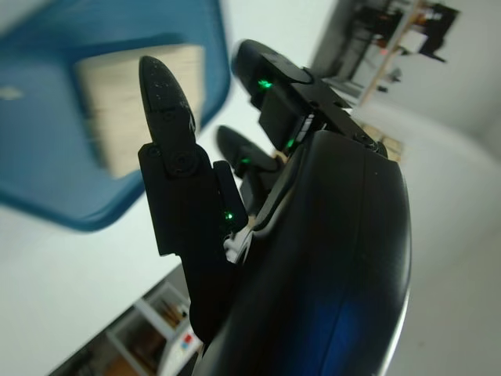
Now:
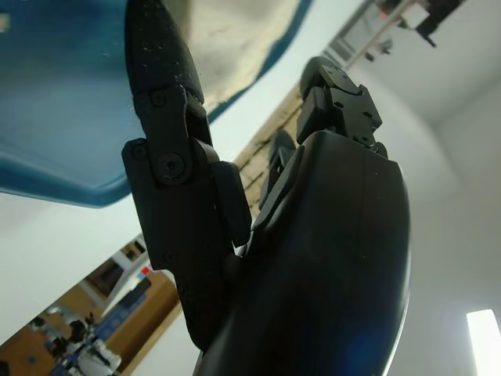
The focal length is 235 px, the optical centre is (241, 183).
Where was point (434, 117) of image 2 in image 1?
[473, 127]
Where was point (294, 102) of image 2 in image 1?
hidden
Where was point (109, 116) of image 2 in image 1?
[72, 149]
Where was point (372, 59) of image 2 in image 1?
[385, 90]
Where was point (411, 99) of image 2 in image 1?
[440, 116]
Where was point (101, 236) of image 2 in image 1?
[109, 276]
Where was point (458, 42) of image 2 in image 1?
[468, 52]
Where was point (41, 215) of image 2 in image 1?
[37, 240]
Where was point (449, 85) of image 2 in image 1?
[476, 93]
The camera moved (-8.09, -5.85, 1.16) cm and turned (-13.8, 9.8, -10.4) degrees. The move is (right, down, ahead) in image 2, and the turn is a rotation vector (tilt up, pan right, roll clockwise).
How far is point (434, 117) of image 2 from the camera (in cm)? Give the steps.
Same point in image 1: (473, 127)
Lens distortion: too large to triangulate
Depth ≈ 365.5 cm
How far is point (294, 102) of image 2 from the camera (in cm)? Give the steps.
Same point in image 1: hidden, so can't triangulate
Depth ≈ 324.0 cm
